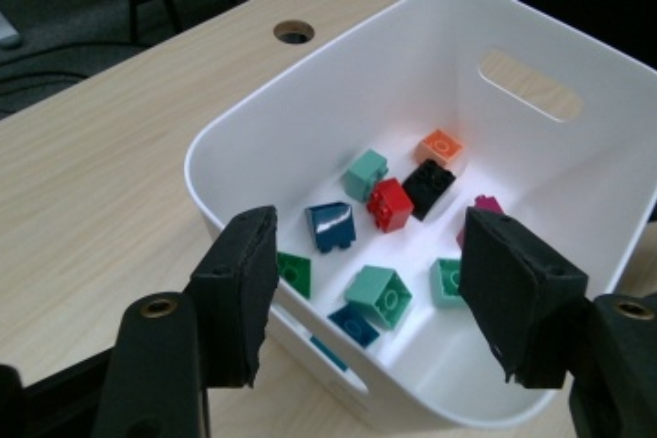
> width of the red plastic building brick at (389, 205)? Round it.
3 centimeters.
> Edge to edge, how wide is the green studded block at (378, 294)? Round it.
4 centimeters.
